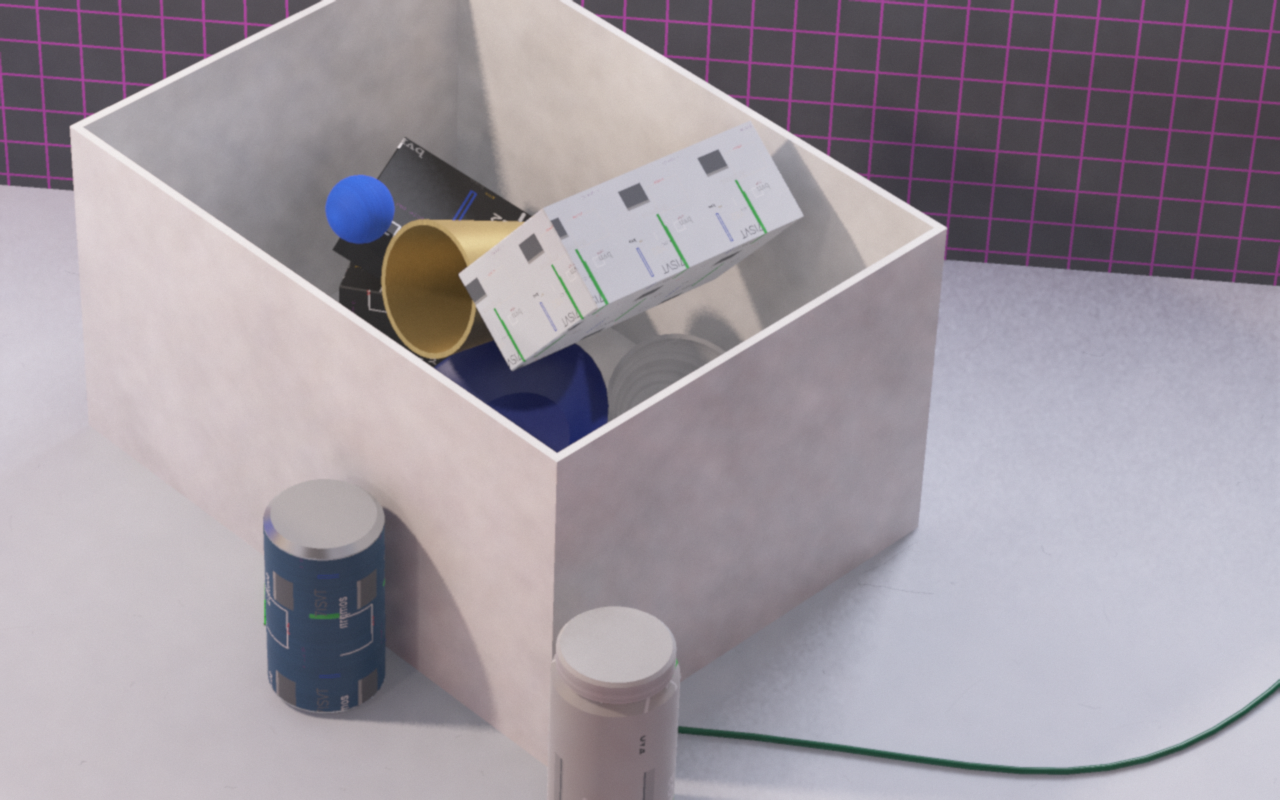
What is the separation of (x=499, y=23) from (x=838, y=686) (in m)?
0.475

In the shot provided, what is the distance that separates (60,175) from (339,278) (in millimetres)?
405

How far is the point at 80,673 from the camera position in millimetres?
2436

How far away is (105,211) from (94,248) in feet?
0.117

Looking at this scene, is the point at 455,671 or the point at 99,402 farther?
the point at 99,402

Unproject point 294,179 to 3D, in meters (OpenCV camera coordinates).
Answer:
(-0.209, -0.133, 2.625)

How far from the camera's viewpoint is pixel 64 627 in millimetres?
2465

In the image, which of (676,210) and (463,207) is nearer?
(676,210)

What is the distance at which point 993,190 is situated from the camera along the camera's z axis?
9.750 feet

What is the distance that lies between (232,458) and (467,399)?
0.836 ft

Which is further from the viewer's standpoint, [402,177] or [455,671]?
[402,177]

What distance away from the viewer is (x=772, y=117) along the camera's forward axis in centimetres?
295.0

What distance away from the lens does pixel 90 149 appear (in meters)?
2.460

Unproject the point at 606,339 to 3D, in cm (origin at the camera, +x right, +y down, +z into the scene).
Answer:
(-2.1, -3.7, 267.9)

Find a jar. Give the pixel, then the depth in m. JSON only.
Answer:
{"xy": [613, 708], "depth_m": 2.252}

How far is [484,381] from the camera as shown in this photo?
2516 mm

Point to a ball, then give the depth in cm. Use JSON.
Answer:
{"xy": [359, 209], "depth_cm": 250.2}

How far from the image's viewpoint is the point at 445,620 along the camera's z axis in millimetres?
2401

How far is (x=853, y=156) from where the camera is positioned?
2.964 metres
